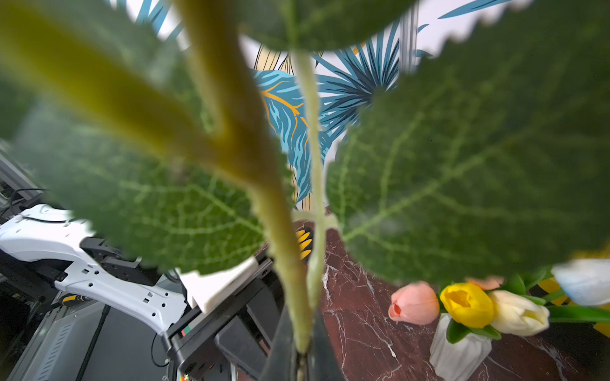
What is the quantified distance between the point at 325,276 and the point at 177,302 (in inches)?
13.34

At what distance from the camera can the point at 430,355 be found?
400 millimetres

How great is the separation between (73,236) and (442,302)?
406mm

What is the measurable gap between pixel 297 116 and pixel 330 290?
0.46 metres

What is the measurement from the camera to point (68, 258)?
0.28 m

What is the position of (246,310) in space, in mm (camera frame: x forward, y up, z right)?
(158, -85, -39)

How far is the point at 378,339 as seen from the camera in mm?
436

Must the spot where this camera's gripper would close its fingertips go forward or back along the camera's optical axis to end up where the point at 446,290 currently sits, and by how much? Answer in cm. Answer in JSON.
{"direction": "forward", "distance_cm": 9.3}

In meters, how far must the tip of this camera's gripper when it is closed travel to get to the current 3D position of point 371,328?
0.45

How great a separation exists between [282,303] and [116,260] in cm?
17.5

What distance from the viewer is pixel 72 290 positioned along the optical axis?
1.118 feet

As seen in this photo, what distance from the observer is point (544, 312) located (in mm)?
167

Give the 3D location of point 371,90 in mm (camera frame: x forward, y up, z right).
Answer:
(681, 289, 228)

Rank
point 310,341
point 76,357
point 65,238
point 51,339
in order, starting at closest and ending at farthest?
1. point 310,341
2. point 65,238
3. point 76,357
4. point 51,339

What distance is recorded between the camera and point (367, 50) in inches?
24.22

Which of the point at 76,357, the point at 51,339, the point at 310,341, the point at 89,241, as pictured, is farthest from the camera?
the point at 51,339

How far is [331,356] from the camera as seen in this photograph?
6.3cm

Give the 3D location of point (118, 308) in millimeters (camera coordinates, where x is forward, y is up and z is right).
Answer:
(367, -193, -312)

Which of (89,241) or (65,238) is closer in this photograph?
(89,241)

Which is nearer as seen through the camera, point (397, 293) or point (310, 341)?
point (310, 341)

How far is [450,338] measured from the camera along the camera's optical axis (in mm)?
208

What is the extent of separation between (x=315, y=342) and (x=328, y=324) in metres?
0.48

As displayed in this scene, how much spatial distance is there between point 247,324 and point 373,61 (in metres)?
0.71

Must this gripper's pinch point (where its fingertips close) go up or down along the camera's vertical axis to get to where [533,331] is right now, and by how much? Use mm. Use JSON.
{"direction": "down", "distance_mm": 56}

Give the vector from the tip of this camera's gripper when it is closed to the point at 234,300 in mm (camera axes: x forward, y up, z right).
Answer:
(63, -27, -49)

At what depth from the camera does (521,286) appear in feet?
0.67
